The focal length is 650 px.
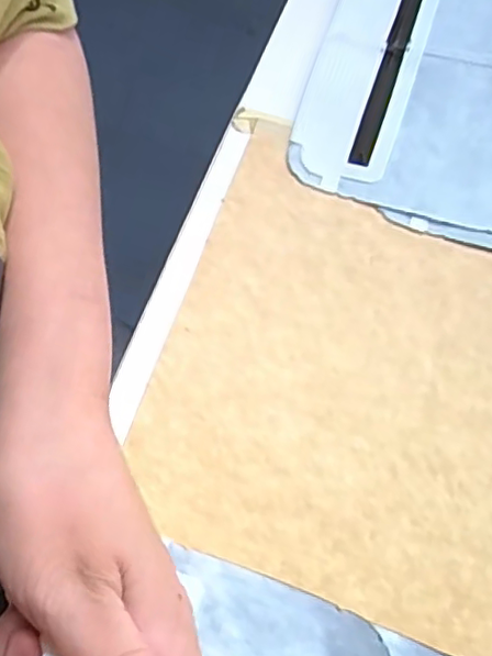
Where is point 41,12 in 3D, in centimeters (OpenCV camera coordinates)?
(-8.7, -12.8, 28.7)

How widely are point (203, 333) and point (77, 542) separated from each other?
144 millimetres

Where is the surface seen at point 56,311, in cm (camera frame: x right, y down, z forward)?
(-6.6, -0.4, 22.4)

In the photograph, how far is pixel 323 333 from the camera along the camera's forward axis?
0.317 m

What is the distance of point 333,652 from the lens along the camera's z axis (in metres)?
0.246

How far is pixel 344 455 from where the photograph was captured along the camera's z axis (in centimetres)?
28.8

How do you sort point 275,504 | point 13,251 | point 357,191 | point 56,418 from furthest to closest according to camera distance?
point 357,191
point 275,504
point 13,251
point 56,418

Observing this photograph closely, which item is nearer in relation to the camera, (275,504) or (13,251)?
(13,251)

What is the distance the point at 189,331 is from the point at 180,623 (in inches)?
5.82

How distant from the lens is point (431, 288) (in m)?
0.329

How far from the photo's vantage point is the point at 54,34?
0.292 metres

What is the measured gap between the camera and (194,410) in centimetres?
29.0

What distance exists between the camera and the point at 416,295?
0.327 meters

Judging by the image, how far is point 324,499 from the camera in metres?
0.278

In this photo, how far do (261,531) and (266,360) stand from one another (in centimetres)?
7.9

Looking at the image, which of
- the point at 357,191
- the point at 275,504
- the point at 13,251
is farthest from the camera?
the point at 357,191

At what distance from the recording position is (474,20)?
408 millimetres

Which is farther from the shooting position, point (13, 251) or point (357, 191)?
point (357, 191)

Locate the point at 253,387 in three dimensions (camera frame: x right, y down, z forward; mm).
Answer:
(2, 30, 299)

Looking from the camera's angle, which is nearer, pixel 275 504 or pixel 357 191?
pixel 275 504

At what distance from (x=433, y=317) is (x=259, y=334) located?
8.1cm

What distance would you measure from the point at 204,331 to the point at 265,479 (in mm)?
75

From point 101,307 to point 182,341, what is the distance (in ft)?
0.227
